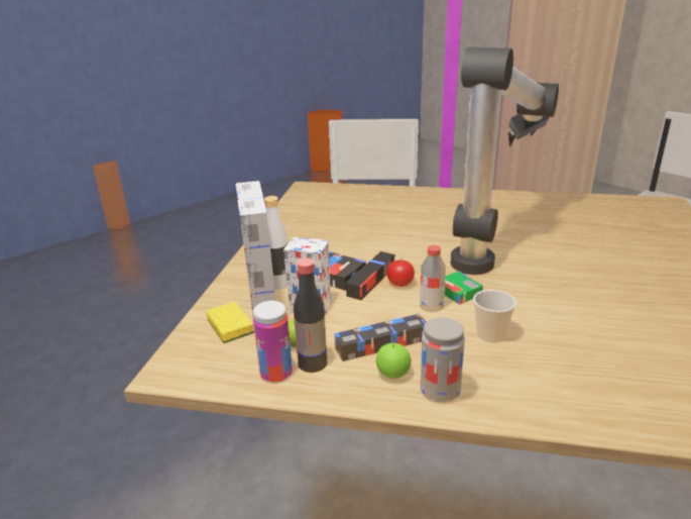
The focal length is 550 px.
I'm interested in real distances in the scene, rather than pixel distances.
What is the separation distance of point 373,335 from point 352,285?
0.21 metres

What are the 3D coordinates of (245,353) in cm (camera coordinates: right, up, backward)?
(-20.8, -19.6, -115.1)

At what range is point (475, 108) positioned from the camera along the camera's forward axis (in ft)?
4.08

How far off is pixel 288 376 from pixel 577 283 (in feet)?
2.50

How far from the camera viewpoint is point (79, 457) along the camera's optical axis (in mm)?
1928

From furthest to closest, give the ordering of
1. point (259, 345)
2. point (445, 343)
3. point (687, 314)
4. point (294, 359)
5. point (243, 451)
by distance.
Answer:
point (243, 451) > point (687, 314) > point (294, 359) > point (259, 345) > point (445, 343)

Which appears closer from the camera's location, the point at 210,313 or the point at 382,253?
the point at 210,313

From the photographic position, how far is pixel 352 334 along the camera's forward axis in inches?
44.54

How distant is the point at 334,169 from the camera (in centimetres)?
269.5

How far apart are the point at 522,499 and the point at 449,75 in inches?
74.97

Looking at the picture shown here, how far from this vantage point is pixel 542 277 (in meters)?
1.39

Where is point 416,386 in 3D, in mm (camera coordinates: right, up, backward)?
(134, -240, -1046)

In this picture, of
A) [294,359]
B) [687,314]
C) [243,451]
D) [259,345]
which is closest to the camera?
[259,345]

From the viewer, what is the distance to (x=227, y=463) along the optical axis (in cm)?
188.3

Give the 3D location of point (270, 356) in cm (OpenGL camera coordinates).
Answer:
(-13.9, -18.2, -103.4)

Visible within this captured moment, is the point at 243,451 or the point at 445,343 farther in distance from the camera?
the point at 243,451

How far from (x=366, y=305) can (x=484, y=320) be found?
0.29m

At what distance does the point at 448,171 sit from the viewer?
2.90 m

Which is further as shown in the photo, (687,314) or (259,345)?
(687,314)

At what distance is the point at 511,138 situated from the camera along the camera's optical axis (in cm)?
170.4

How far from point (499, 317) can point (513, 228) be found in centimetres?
61.0

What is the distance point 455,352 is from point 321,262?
0.38 m

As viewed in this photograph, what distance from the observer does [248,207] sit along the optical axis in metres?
1.09
